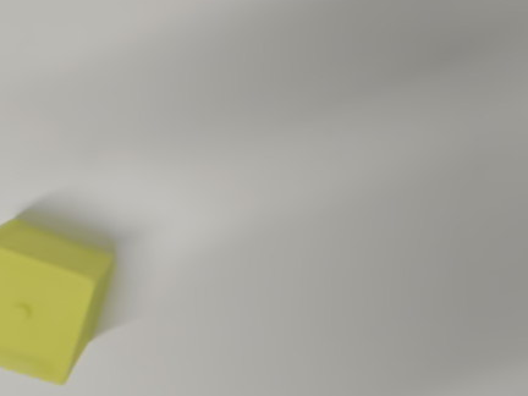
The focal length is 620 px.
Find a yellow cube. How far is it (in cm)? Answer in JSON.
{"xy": [34, 287], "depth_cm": 27.3}
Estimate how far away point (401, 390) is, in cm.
34.4
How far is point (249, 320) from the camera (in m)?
0.333
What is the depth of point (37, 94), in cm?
30.1
